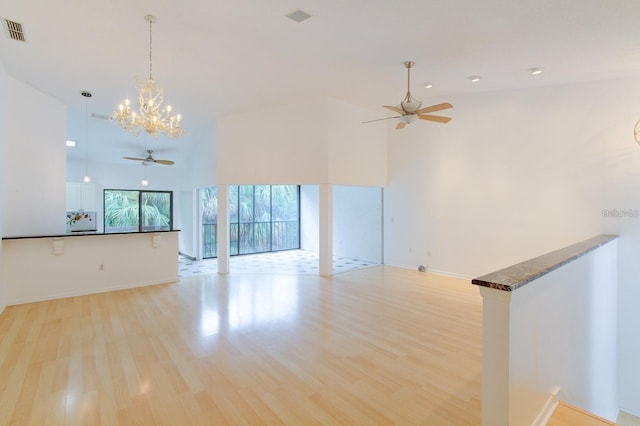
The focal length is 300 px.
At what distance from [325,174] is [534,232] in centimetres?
403

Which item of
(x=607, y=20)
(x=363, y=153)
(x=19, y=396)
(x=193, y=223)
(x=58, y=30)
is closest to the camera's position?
(x=19, y=396)

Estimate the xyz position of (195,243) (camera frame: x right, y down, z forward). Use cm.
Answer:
(-372, 91, 899)

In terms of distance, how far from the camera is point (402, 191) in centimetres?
735

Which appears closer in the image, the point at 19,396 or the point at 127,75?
the point at 19,396

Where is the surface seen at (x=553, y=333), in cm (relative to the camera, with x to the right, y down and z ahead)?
(176, 91, 227)

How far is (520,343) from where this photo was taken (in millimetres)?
1739

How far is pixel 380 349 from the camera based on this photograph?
3293 millimetres

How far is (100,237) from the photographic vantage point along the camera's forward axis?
213 inches

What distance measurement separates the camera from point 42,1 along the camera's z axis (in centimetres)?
308

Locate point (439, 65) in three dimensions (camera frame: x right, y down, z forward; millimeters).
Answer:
(1773, -2189, 4465)

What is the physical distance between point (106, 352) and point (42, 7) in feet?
12.2

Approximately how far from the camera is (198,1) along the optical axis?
10.1ft

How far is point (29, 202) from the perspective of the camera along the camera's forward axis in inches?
203

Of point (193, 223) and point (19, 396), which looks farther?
point (193, 223)

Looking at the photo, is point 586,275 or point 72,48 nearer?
point 586,275

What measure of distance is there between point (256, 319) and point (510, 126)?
562 cm

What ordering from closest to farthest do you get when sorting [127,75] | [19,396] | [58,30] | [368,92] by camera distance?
[19,396]
[58,30]
[127,75]
[368,92]

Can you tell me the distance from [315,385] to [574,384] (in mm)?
2439

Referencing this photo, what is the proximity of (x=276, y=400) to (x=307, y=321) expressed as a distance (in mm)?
1680

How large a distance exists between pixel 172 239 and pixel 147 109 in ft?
10.6

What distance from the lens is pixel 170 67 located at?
14.9ft

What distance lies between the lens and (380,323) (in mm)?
4016
